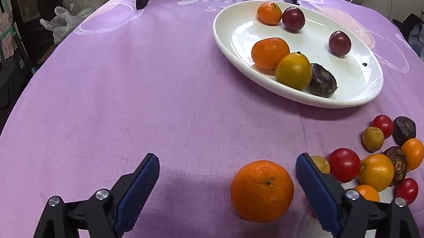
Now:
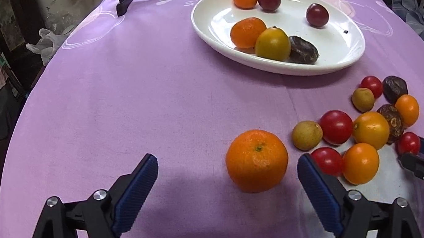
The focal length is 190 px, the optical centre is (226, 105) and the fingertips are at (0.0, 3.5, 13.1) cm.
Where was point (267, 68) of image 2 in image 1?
[284, 94]
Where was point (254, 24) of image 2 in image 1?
[278, 45]
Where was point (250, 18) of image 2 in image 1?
[274, 38]
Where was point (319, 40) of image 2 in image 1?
[338, 70]
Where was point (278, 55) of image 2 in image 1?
[298, 83]
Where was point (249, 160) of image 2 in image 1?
[256, 193]
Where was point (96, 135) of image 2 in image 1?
[97, 135]
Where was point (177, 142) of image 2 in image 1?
[181, 157]
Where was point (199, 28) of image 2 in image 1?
[220, 39]
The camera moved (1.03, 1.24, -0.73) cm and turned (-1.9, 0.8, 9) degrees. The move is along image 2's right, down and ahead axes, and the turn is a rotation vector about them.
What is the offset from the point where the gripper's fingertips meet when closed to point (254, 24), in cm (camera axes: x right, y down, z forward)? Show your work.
In image 1: (278, 45)
Lens distortion: small
Without the rotation = (278, 45) rotated by (1.9, -0.8, -9) degrees = (265, 31)
Disparity in x = 265 − 254 = 11 px
Pixels from centre = 265 − 226 = 39 px
Depth = (focal length × move right − pixels from centre × move ahead) ÷ disparity = (190 × 1.03 − 39 × (-0.73)) ÷ 11 = (195.7 − (-28.47)) ÷ 11 = 224.17 ÷ 11 = 20.4 cm
Right of the camera ≈ 3.2 cm
Down from the camera ≈ -9.5 cm
Offset = (right, down, depth) − fingertips = (3.2, -9.5, 20.4) − (0.0, 3.5, 13.1) = (3.2, -13.0, 7.3) cm
Between the fingers? no
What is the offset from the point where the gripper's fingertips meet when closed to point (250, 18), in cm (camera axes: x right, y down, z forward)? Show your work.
In image 1: (274, 38)
Lens distortion: too large to triangulate
Depth by eye ≈ 20.1 cm
Right of the camera ≈ 2.7 cm
Down from the camera ≈ -10.0 cm
Offset = (right, down, depth) − fingertips = (2.7, -10.0, 20.1) − (0.0, 3.5, 13.1) = (2.7, -13.5, 7.0) cm
Between the fingers? no
